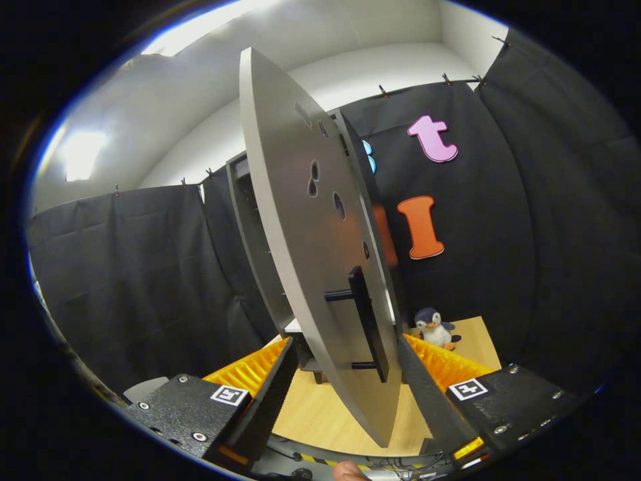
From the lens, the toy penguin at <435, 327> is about 64 cm away.
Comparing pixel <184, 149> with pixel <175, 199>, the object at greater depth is pixel <184, 149>.
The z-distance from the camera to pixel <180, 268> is 115 cm.
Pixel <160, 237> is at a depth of 111 cm.
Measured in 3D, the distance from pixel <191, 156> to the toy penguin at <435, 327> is 263 cm.
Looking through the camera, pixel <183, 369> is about 88 cm away.
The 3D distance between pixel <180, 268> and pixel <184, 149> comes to 182 cm.
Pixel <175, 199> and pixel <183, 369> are 127 cm apart.
